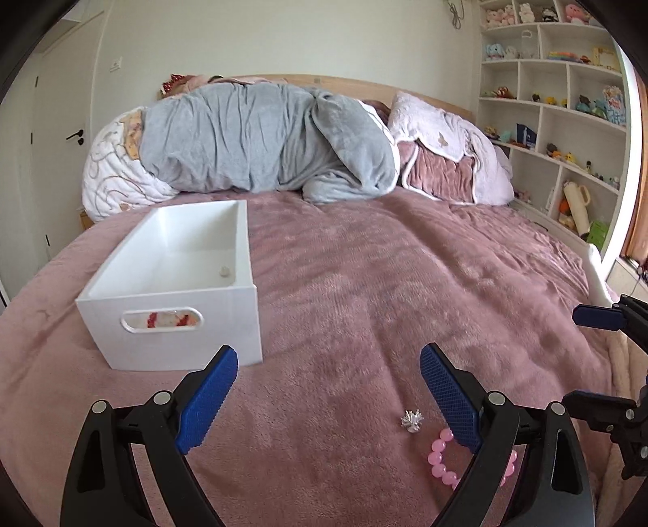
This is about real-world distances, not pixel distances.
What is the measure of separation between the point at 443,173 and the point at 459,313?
31.83 inches

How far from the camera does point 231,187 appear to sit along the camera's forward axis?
2.448ft

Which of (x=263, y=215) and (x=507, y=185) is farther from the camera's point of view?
(x=507, y=185)

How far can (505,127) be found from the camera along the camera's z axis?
1040 millimetres

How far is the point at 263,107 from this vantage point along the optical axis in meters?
0.64

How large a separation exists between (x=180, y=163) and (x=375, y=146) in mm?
574

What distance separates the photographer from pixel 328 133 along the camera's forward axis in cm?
61.9

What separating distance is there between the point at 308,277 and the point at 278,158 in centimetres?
53.9

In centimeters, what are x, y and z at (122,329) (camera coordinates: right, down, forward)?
(-19.5, 4.7, 17.4)

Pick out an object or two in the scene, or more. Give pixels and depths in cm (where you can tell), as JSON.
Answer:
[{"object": "brooch", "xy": [412, 420], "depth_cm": 18.0}, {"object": "bracelet", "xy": [438, 464]}, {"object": "grey blanket", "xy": [267, 138], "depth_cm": 67.5}, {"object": "white box", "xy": [178, 280], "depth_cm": 35.4}]

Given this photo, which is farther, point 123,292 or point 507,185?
point 507,185

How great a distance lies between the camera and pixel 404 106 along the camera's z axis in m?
0.72

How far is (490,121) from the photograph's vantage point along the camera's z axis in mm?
1141

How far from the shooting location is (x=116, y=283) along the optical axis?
213 millimetres

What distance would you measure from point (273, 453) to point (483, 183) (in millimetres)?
1213

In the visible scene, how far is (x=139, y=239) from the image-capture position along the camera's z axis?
0.28m

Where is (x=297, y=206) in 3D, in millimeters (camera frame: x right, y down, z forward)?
(-75, -193, 632)

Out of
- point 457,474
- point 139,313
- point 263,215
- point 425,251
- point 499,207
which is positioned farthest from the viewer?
point 499,207
